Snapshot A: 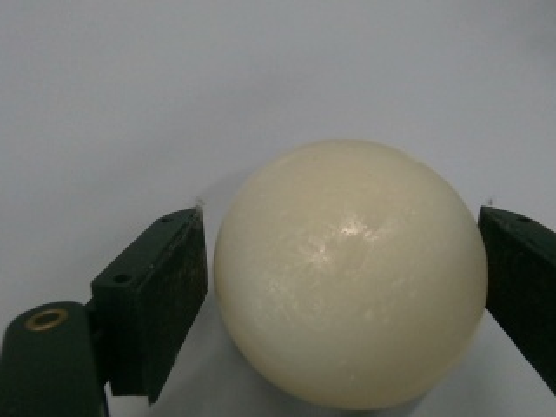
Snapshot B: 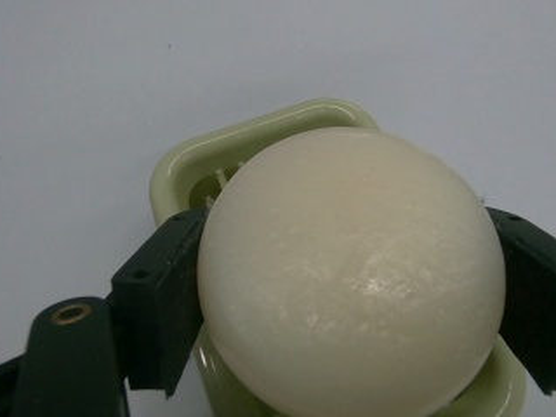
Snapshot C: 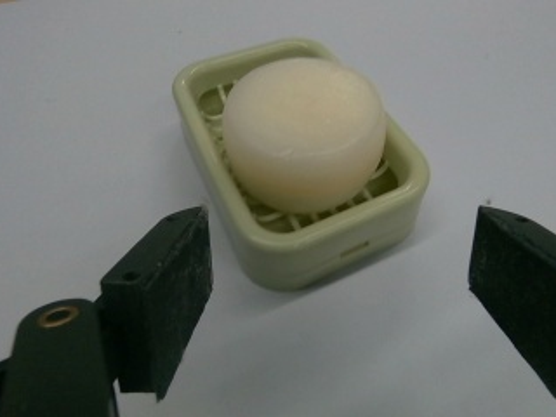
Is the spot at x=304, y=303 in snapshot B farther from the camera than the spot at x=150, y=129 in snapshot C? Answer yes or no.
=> No.
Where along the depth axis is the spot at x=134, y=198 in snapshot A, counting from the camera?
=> Around 128 mm.
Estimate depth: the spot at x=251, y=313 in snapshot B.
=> Around 68 mm.
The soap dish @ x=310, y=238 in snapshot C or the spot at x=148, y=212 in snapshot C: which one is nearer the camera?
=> The soap dish @ x=310, y=238 in snapshot C.
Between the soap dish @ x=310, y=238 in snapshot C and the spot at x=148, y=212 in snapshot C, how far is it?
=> Around 87 mm.
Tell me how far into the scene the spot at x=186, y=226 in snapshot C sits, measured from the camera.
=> Around 86 mm.
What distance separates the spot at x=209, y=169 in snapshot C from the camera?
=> Around 156 mm.
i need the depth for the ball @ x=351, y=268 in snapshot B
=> Around 66 mm.
